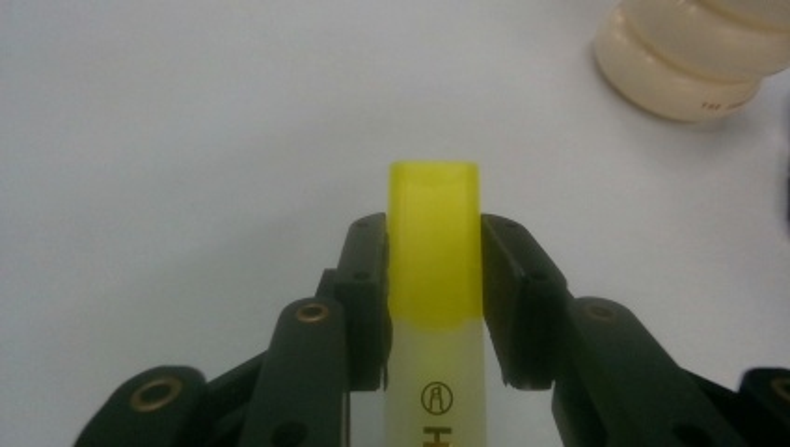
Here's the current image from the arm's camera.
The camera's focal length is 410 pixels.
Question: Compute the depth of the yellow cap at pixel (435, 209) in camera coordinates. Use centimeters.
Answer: Depth: 9.4 centimeters.

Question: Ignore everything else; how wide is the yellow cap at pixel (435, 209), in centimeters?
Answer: 2.1 centimeters or so.

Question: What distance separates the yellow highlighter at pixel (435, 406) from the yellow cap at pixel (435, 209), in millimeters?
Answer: Close to 43 millimeters.

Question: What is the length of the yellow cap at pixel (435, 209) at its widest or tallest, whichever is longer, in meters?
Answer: Around 0.038 meters, longest side.

